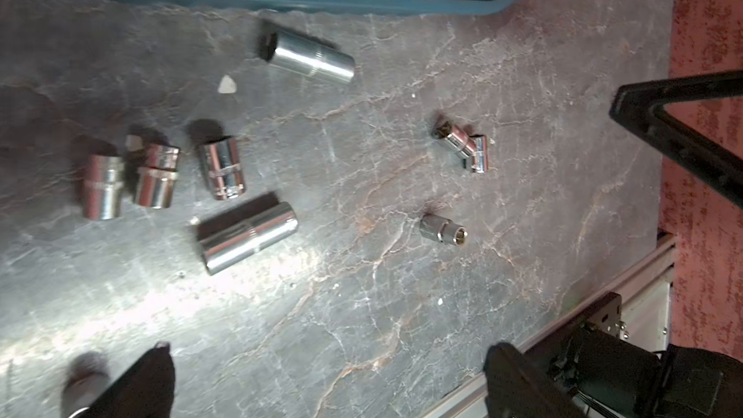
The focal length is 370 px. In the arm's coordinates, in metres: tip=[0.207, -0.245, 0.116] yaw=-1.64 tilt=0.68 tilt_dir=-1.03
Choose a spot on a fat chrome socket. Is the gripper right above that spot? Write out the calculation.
Fat chrome socket: at (159, 173)
Spot straight below the gripper: (220, 254)
Error right in the picture: about -0.024 m
Error up in the picture: about 0.037 m
Picture right, in the arm's axes = (cos(yaw), sin(yaw)) = (cos(-1.64), sin(-1.64)) = (-0.069, -0.998)
Picture up, in the arm's axes = (-sin(yaw), cos(yaw)) = (0.998, -0.069)
Move = error right * picture right + error up * picture up = -0.024 * (-0.069, -0.998) + 0.037 * (0.998, -0.069) = (0.039, 0.021) m
New position = tip + move = (0.207, -0.245) + (0.039, 0.021) = (0.246, -0.224) m
Length of the move = sqrt(0.039^2 + 0.021^2) = 0.044 m
Lined up (within 0.02 m)? 0.044 >= 0.02, so no
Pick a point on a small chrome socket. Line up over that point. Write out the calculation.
Small chrome socket: at (440, 228)
Spot straight below the gripper: (220, 254)
Error right in the picture: about 0.149 m
Error up in the picture: about -0.013 m (as if seen from straight overhead; perspective puts the point's pixel above the landing spot)
Picture right, in the arm's axes = (cos(yaw), sin(yaw)) = (cos(-1.64), sin(-1.64)) = (-0.069, -0.998)
Picture up, in the arm's axes = (-sin(yaw), cos(yaw)) = (0.998, -0.069)
Move = error right * picture right + error up * picture up = 0.149 * (-0.069, -0.998) + (-0.013) * (0.998, -0.069) = (-0.023, -0.148) m
New position = tip + move = (0.207, -0.245) + (-0.023, -0.148) = (0.184, -0.393) m
Length of the move = sqrt((-0.023)^2 + (-0.148)^2) = 0.150 m
Lined up before the move (within 0.02 m)? 0.150 >= 0.02, so no
